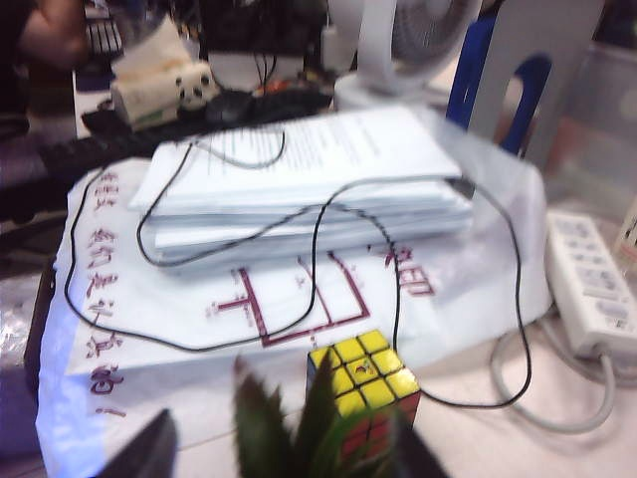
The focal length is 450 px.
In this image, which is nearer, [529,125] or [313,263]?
[313,263]

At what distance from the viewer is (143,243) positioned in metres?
0.42

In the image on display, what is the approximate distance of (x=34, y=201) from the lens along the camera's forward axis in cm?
118.2

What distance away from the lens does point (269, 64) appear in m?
0.92

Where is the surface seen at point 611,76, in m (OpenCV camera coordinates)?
(0.339, -0.190, 0.536)

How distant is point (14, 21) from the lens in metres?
0.89

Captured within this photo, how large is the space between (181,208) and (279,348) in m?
0.16

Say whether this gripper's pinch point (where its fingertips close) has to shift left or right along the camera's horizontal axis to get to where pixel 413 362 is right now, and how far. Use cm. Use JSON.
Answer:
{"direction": "right", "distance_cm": 8.2}

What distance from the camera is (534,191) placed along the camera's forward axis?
464mm

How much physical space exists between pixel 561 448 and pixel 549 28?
1.429 ft

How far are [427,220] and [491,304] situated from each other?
0.327 feet

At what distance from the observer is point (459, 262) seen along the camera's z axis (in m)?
0.44

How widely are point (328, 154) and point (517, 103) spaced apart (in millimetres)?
273

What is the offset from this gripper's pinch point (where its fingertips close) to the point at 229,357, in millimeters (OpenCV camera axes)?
(-66, 57, 261)

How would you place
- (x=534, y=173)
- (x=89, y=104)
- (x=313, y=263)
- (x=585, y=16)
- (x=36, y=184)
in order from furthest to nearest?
(x=36, y=184) > (x=89, y=104) > (x=585, y=16) > (x=534, y=173) > (x=313, y=263)

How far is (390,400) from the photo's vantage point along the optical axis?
0.29 metres

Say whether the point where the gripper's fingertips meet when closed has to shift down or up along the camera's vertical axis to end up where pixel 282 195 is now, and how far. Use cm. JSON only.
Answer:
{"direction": "up", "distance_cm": 7.8}

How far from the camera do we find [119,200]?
0.50 m

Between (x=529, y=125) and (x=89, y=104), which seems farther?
(x=89, y=104)

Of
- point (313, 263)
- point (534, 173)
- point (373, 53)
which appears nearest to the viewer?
point (313, 263)

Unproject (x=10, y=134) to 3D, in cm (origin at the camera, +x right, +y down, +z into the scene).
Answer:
(-71.8, -23.5, 103.8)

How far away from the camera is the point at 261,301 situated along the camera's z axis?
393mm

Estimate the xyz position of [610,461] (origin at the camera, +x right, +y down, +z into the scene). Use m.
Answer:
(0.203, 0.159, 0.319)

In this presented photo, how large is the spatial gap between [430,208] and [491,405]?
182mm

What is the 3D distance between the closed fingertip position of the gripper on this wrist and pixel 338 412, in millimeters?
194

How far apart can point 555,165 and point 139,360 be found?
22.96 inches
